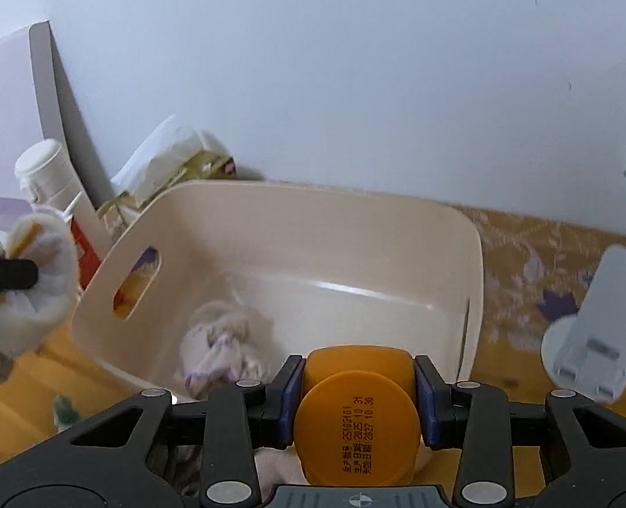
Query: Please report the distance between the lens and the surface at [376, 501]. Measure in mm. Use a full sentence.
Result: From the viewpoint of this photo, the surface at [376, 501] is 51 mm away.
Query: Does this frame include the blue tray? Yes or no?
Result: No.
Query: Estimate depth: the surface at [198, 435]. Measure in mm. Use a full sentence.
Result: Looking through the camera, the surface at [198, 435] is about 86 mm away.
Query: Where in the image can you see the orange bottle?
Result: [357, 431]
